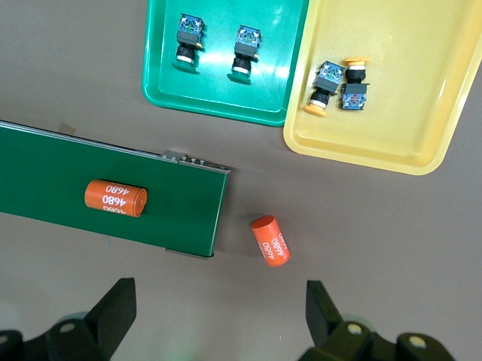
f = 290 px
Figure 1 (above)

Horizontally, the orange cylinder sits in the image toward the left.
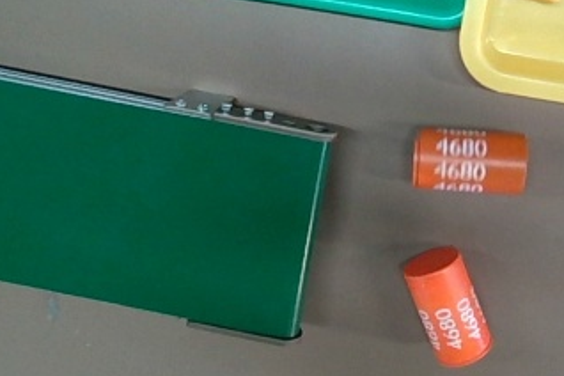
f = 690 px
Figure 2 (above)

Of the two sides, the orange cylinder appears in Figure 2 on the right.
